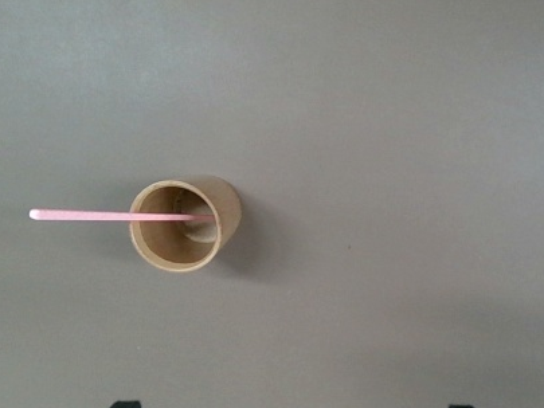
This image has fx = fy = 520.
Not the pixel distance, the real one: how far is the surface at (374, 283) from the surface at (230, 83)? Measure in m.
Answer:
~0.270 m
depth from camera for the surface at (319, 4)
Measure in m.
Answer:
The camera is 0.552 m from the surface at (319, 4).
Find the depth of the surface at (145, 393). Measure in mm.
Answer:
About 616 mm.
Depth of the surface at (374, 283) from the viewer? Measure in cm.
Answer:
57.9 cm, roughly.
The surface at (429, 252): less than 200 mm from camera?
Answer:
no
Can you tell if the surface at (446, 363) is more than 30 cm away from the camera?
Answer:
yes
